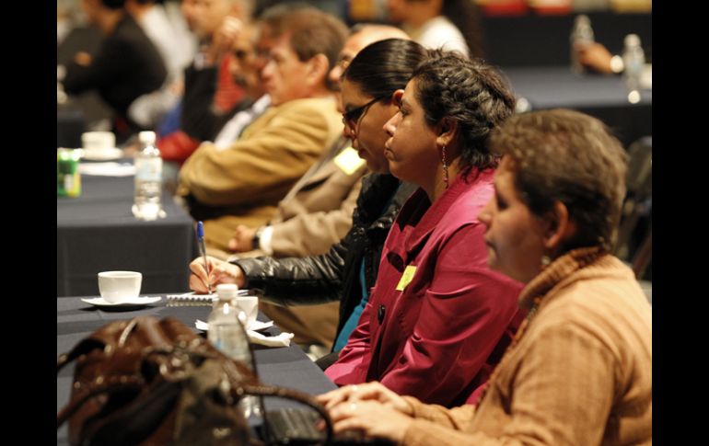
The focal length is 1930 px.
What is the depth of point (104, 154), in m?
9.525
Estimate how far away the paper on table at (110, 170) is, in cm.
870.8
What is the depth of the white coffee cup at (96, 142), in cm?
958.7
